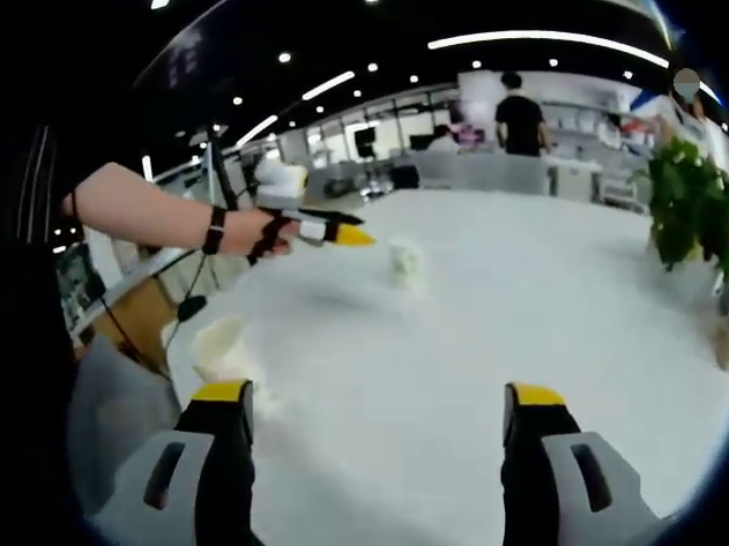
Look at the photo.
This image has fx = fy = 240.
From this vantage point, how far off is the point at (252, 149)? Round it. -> around 536 cm
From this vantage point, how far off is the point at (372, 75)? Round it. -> around 408 cm
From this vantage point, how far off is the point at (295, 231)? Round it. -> around 33 cm
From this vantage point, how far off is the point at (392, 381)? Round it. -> around 26 cm
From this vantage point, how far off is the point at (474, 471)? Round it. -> around 15 cm
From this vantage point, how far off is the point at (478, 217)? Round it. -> around 67 cm
